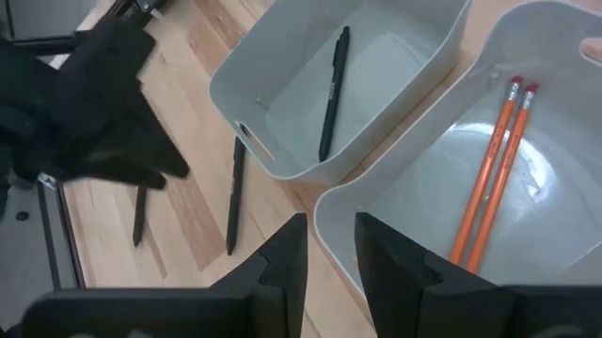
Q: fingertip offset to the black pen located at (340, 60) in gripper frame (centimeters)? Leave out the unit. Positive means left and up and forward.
-2.8, 5.2, 23.2
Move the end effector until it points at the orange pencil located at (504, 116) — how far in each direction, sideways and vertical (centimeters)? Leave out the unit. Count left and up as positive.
-14.3, 1.3
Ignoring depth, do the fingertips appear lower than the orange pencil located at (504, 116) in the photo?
Yes
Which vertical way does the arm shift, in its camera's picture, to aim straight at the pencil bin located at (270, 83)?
up
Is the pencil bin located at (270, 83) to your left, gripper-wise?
Yes
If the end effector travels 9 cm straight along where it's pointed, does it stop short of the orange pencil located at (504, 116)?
Yes
